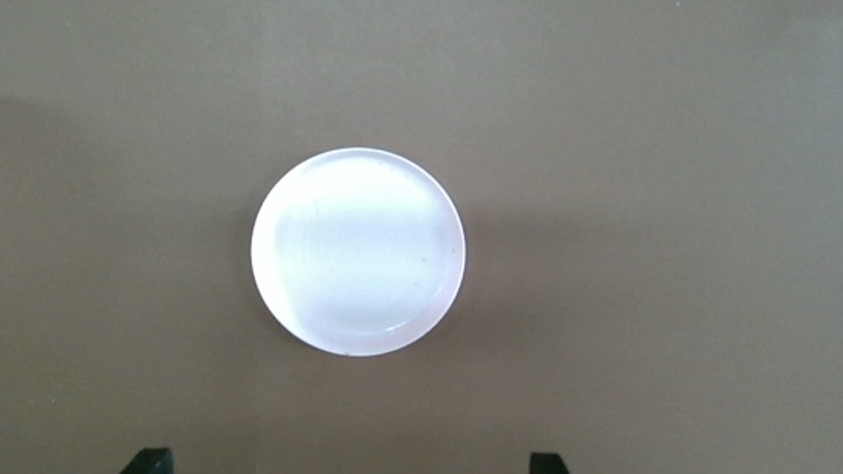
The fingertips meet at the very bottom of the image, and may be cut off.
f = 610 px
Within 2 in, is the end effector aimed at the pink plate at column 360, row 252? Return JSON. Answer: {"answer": true}
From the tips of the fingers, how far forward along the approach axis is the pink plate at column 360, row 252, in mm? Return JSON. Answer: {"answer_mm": 382}
